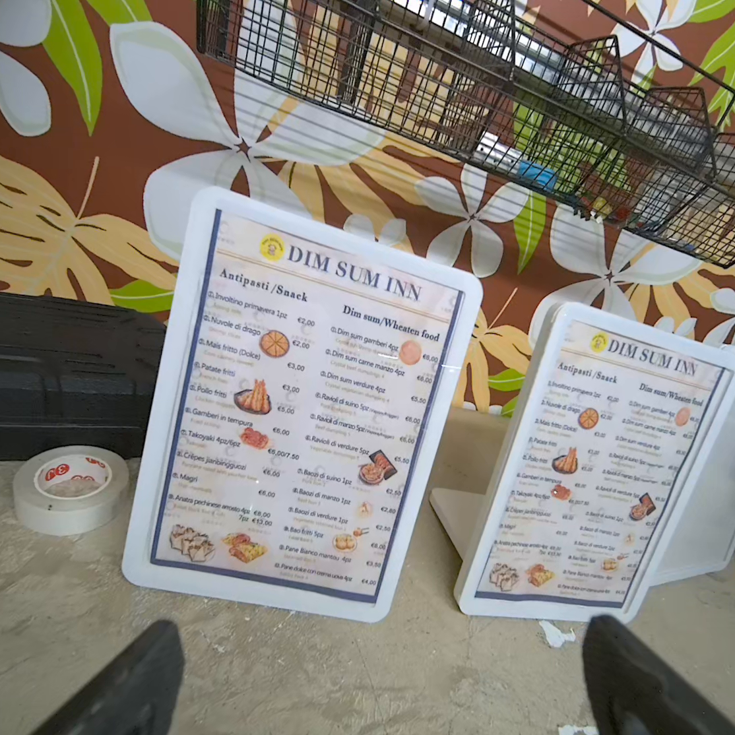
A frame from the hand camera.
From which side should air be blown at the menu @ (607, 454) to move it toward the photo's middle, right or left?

right

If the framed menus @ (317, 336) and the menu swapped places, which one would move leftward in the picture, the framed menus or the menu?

the menu

